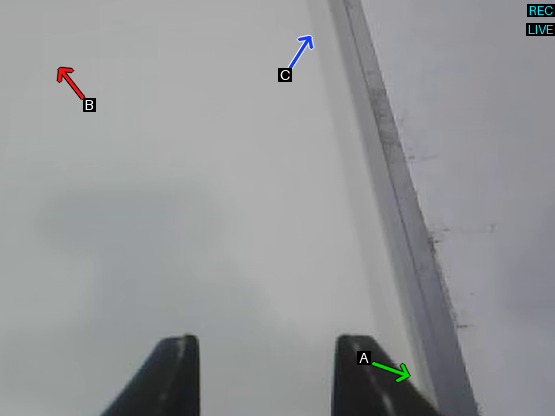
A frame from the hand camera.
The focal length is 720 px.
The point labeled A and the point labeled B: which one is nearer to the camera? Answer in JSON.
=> {"estimate": "point labeled A"}
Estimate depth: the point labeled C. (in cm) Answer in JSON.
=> {"estimate_cm": 50.0}
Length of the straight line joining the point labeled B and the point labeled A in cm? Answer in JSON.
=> {"estimate_cm": 30.6}
